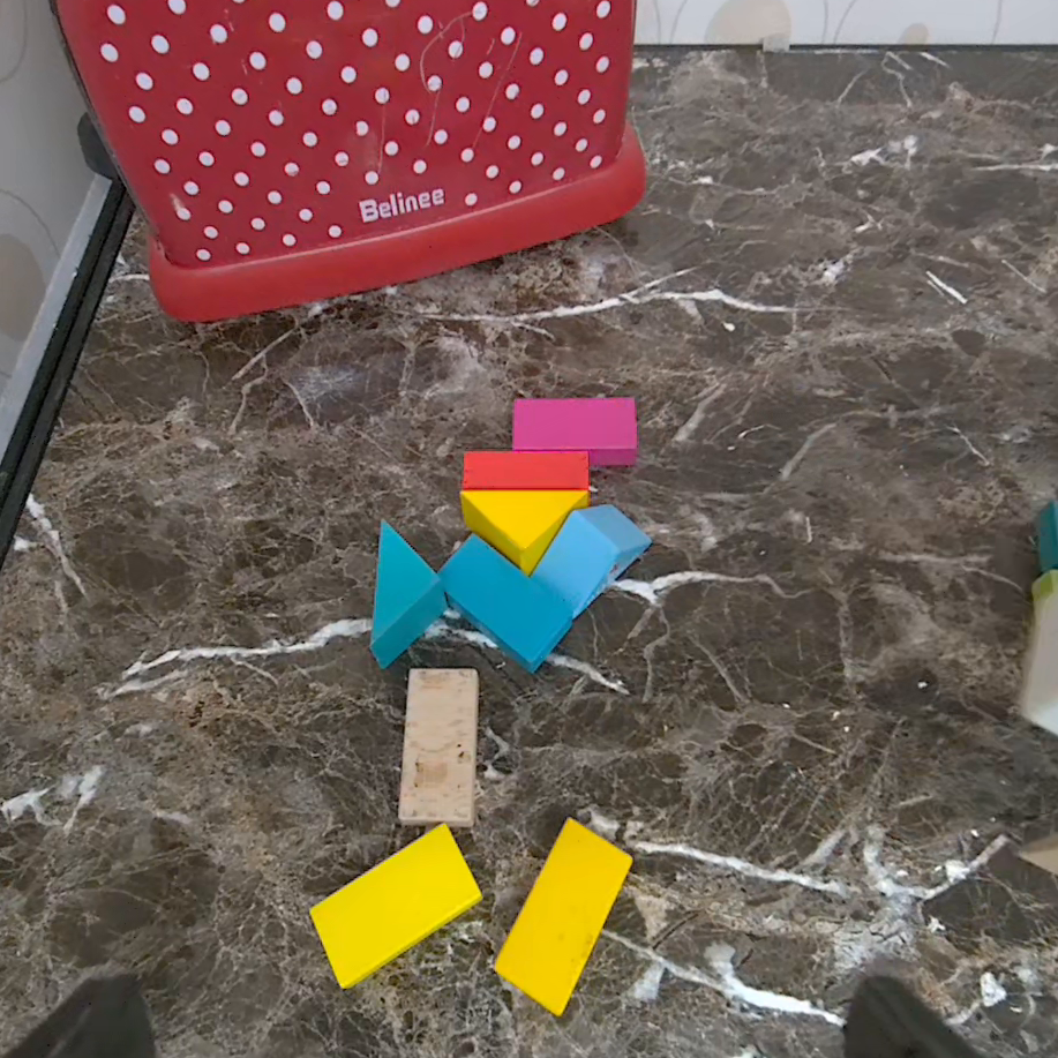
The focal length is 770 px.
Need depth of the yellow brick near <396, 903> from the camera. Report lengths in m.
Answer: 0.295
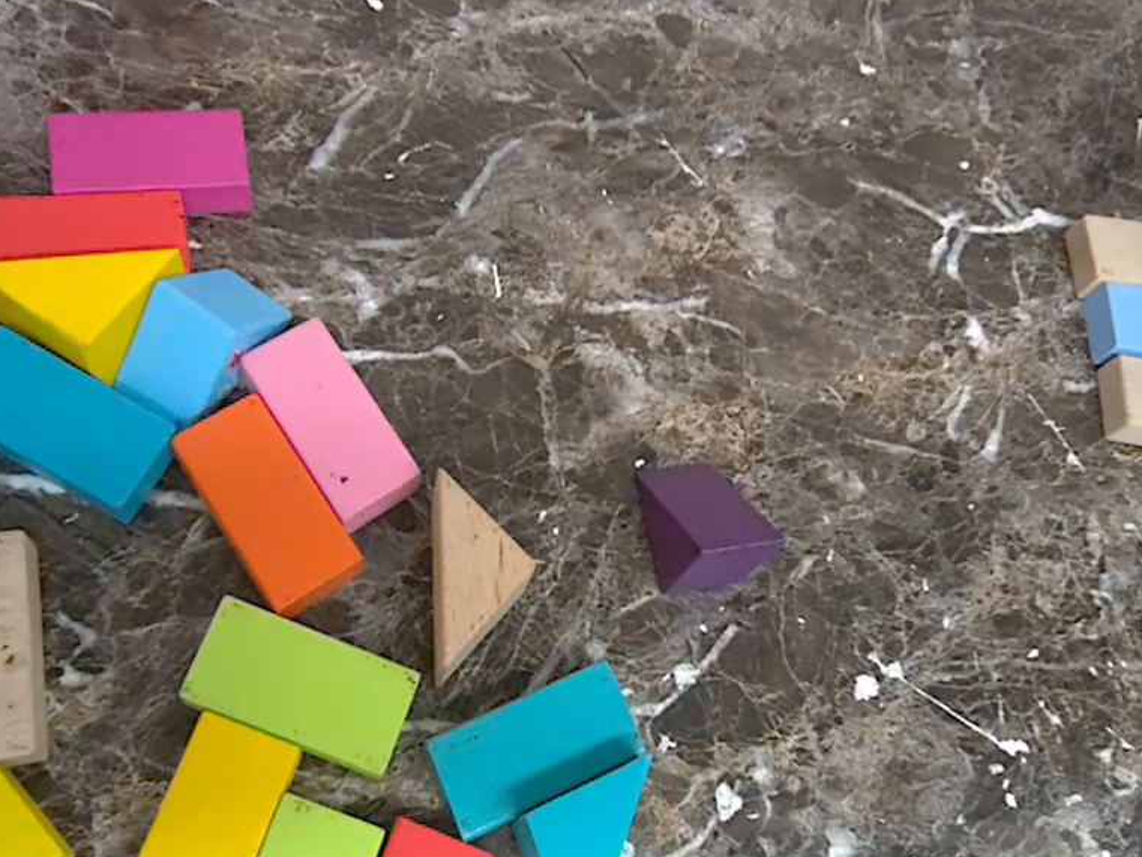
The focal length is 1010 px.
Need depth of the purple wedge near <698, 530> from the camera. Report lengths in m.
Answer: 0.310
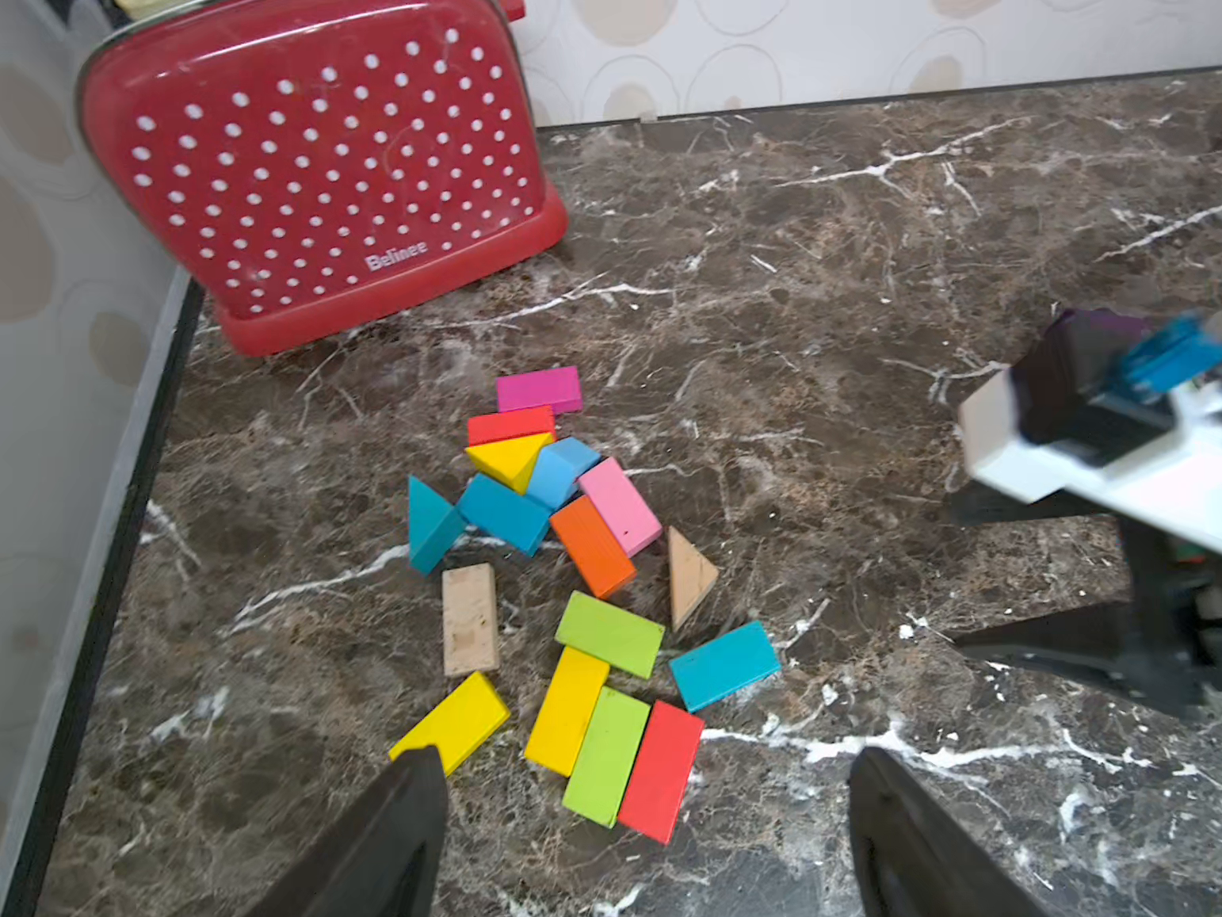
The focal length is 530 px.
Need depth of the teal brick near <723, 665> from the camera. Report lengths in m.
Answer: 0.309
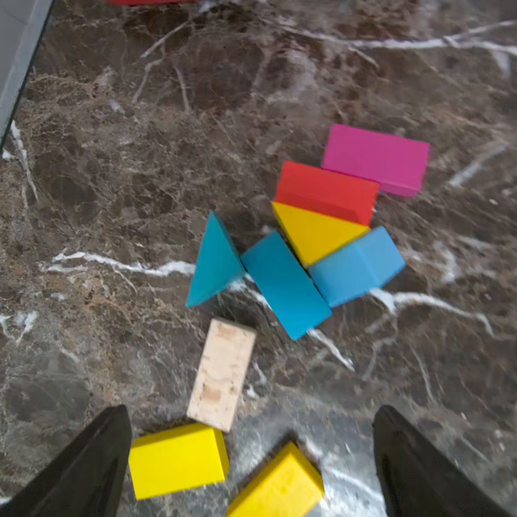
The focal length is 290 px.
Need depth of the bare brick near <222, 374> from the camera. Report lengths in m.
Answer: 0.181
